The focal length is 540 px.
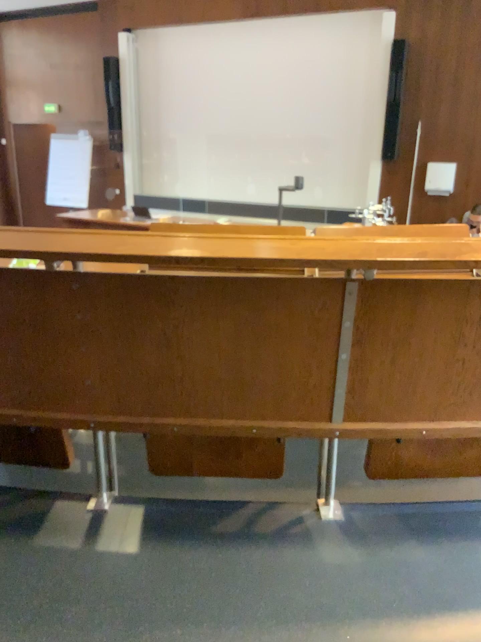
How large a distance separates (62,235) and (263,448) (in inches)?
33.2

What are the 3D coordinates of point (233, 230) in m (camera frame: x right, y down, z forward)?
(-0.01, -0.19, 1.22)

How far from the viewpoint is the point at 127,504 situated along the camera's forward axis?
1.52m

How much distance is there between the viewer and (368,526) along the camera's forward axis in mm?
1451

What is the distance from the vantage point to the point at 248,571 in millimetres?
1296

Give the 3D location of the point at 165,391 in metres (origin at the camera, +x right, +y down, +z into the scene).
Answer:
(-0.19, 0.20, 1.41)

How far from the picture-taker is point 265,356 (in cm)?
136

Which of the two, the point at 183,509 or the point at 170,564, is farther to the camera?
the point at 183,509

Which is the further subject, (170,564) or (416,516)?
(416,516)

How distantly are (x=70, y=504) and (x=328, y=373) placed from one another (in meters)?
0.82

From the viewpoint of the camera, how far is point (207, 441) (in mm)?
1593

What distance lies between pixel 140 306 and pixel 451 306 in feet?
2.48

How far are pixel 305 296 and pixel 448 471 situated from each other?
0.89 meters

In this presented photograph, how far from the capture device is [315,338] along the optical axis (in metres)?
1.33

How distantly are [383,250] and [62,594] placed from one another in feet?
3.43

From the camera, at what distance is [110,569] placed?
4.24 feet

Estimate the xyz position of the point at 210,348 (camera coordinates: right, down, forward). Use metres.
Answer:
(-0.07, 0.09, 1.36)

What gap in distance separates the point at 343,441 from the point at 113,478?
85 centimetres

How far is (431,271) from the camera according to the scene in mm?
1120

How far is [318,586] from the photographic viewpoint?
1260 mm

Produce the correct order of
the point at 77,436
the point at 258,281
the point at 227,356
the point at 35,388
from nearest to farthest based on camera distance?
the point at 258,281 < the point at 227,356 < the point at 35,388 < the point at 77,436

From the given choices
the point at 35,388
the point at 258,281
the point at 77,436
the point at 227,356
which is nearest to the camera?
the point at 258,281
